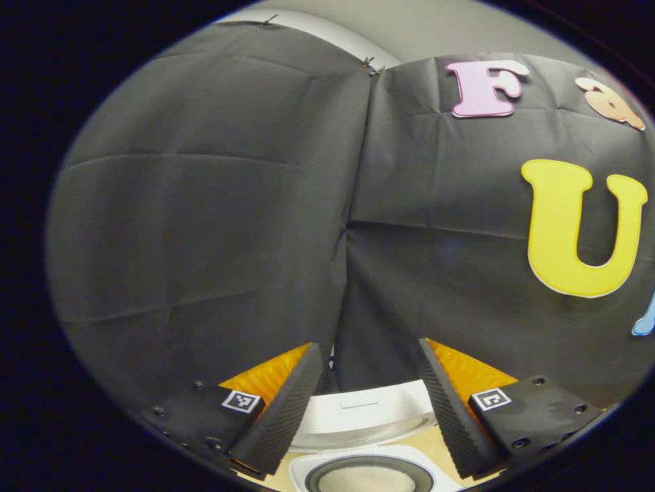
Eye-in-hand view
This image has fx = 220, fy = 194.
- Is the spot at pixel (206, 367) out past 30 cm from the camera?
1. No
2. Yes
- 2
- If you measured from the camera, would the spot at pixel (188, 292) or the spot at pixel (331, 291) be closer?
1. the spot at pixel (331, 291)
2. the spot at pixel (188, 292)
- 2
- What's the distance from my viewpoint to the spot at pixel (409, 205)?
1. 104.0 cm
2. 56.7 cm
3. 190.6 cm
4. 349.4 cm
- 2
